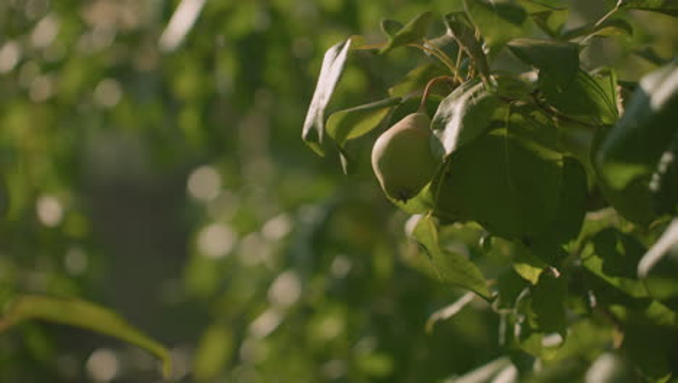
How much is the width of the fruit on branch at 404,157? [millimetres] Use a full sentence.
The estimated width of the fruit on branch at 404,157 is 34mm.
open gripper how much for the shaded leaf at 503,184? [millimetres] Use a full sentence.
The true width of the shaded leaf at 503,184 is 67mm.
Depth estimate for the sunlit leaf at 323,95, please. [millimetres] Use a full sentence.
Relative to the camera, the sunlit leaf at 323,95 sits at a depth of 675mm.
